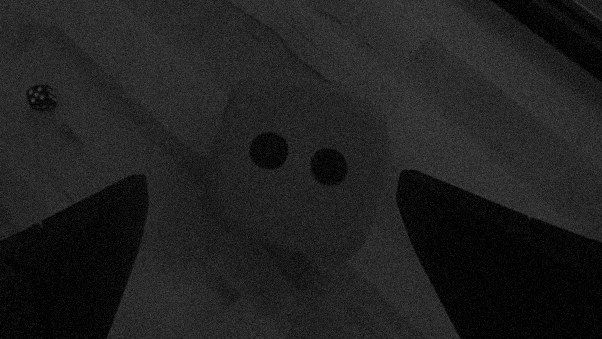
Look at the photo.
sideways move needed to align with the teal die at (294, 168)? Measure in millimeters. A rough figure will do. right 11 mm
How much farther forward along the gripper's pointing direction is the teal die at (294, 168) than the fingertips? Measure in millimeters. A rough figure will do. 59 mm
